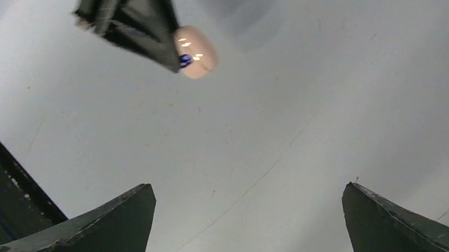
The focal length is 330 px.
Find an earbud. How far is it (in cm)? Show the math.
Position in the image: (197, 52)
Edge pixels: (191, 26), (202, 76)
Size in pixels = √((202 − 191)² + (76 − 26)²) = 51 px
Actual size ≈ 4.9 cm
Depth = focal length × actual size ÷ size in pixels = 330 × 4.9 ÷ 51 = 31.7 cm
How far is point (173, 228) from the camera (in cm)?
43.9
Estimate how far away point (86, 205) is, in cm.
44.7
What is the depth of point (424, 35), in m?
0.387
